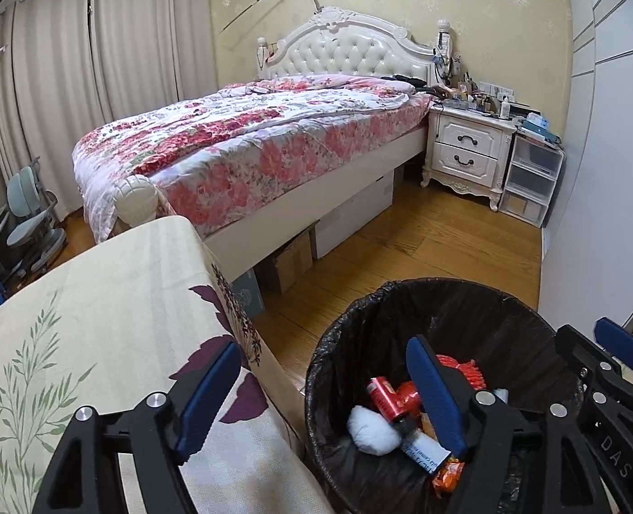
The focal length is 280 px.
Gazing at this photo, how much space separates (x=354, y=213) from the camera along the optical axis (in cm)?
126.6

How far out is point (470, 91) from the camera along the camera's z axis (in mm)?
1412

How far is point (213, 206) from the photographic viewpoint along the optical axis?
0.632m

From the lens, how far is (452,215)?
1449 millimetres

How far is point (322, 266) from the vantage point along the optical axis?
1.176 m

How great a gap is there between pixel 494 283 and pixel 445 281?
96.2 cm

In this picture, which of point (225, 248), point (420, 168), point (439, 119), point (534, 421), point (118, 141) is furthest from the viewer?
point (420, 168)

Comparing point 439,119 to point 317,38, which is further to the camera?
point 317,38

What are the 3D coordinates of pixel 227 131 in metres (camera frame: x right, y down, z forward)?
(-0.238, -0.339, 0.669)

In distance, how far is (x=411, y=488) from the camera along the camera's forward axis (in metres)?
0.166

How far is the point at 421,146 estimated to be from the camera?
5.165 feet

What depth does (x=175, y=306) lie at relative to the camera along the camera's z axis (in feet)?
0.631

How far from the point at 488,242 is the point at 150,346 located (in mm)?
1477

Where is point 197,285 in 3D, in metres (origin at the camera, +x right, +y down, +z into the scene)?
(-0.096, 0.022, 0.211)

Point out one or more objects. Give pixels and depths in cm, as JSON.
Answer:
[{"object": "bed", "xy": [251, 147], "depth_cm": 65.2}, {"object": "trash bin", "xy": [477, 302], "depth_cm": 27.4}, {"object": "red spray can", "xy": [392, 399], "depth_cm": 23.9}]

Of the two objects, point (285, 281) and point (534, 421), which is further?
point (285, 281)

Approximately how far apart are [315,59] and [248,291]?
2142 mm

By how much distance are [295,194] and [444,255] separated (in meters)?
0.753
